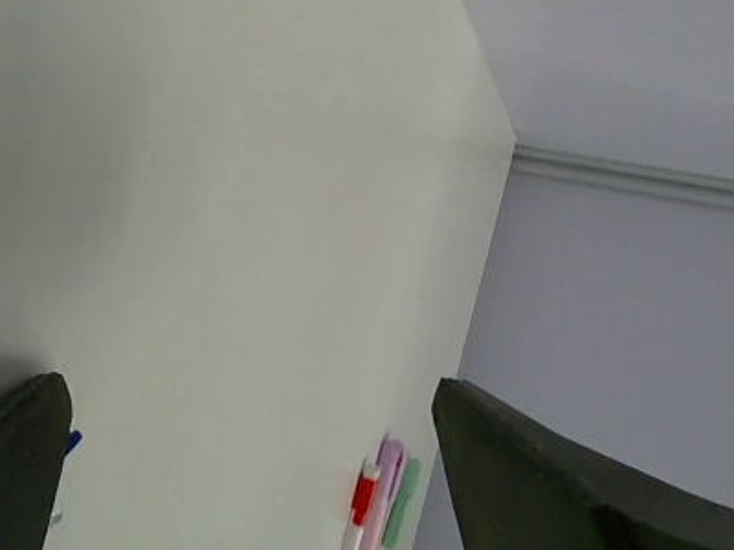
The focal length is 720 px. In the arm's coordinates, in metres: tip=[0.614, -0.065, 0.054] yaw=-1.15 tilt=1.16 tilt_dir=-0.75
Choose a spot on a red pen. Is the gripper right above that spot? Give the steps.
Red pen: pixel (364, 492)
Where the gripper would land: (98, 339)
Error right in the image ≈ 0.239 m
Error up in the image ≈ -0.254 m
Image right, in the arm's axes = (cos(yaw), sin(yaw)) = (cos(-1.15), sin(-1.15)) = (0.408, -0.913)
Image up, in the arm's axes = (-sin(yaw), cos(yaw)) = (0.913, 0.408)
Move = error right × image right + error up × image up = 0.239 × (0.408, -0.913) + (-0.254) × (0.913, 0.408) = (-0.134, -0.322) m
Goal = tip + move = (0.614, -0.065) + (-0.134, -0.322) = (0.480, -0.387) m
Distance to move = √((-0.134)² + (-0.322)²) = 0.349 m
Lined up (within 0.02 m)? 0.349 ≥ 0.02, so no
